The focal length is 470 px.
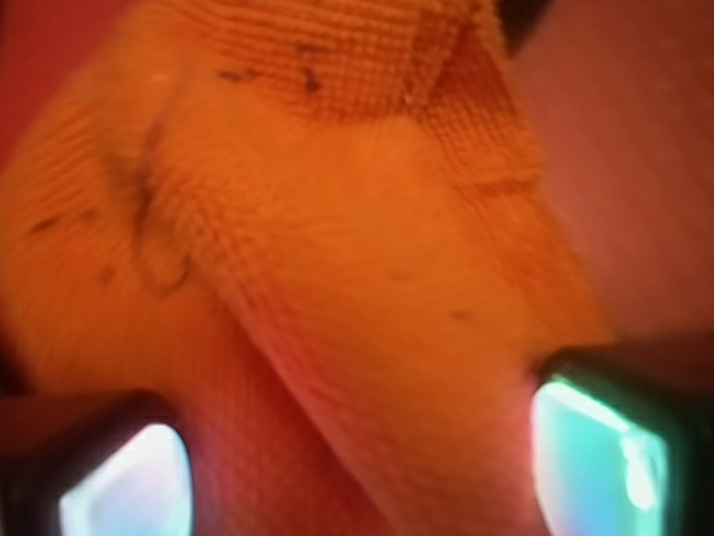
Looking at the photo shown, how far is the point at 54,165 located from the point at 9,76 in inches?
2.13

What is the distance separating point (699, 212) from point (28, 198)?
0.130 metres

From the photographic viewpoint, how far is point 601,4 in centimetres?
10.3

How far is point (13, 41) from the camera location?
10.6 centimetres

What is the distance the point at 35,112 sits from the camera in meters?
0.103

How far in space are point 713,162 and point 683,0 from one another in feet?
0.138

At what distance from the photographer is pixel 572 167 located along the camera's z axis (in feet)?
0.319

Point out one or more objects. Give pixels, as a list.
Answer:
- cloth (340, 261)

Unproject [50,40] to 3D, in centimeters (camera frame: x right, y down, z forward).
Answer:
(-7.5, -5.5, 10.6)

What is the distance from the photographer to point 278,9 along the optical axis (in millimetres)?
69

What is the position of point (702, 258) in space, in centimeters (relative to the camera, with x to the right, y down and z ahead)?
(7.3, -0.2, 9.5)

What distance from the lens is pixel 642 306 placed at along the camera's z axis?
0.305ft

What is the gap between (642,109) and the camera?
99 mm

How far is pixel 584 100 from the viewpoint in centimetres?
9.9
